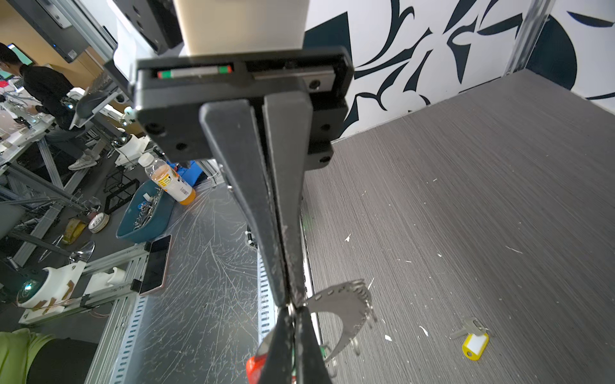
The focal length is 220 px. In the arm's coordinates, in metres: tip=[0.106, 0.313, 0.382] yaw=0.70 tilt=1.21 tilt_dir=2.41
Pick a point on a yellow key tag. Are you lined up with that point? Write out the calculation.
Yellow key tag: pixel (475, 344)
Going straight down, the gripper lands at: (365, 372)
Offset right in the picture ≈ 0.172 m
Offset up in the picture ≈ 0.028 m
Picture right, in the arm's axes = (cos(yaw), sin(yaw)) = (cos(0.70), sin(0.70)) = (0.765, 0.644)
Picture up, in the arm's axes = (-sin(yaw), cos(yaw)) = (-0.644, 0.765)
Move = offset right × picture right + offset up × picture up = 0.172 × (0.765, 0.644) + 0.028 × (-0.644, 0.765) = (0.114, 0.132) m
New position = tip + move = (0.106, 0.313) + (0.114, 0.132) = (0.220, 0.445) m
Distance to move = √(0.114² + 0.132²) = 0.174 m
Lined up (within 0.02 m)? 0.174 ≥ 0.02, so no
